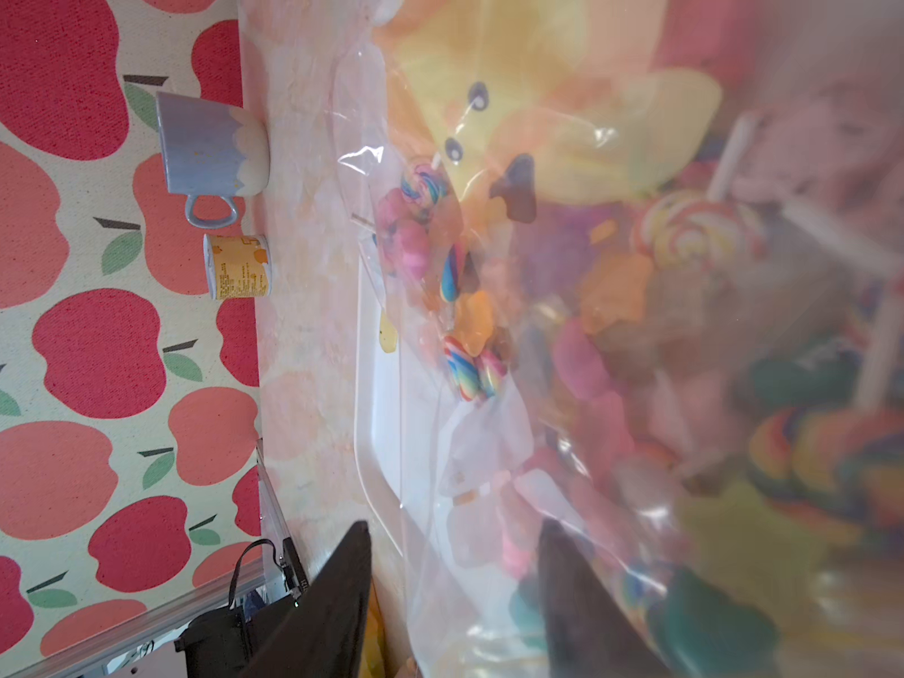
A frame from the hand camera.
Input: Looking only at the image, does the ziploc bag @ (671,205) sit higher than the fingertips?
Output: Yes.
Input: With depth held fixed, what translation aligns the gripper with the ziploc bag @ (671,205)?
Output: 0.047 m to the right and 0.073 m up should do it.
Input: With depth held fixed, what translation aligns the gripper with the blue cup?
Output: 0.238 m to the left and 0.067 m up should do it.
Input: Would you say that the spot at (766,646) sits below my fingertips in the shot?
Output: Yes.
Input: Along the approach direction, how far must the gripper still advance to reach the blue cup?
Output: It's 0.349 m.
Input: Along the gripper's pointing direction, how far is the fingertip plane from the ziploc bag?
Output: Something like 0.023 m.
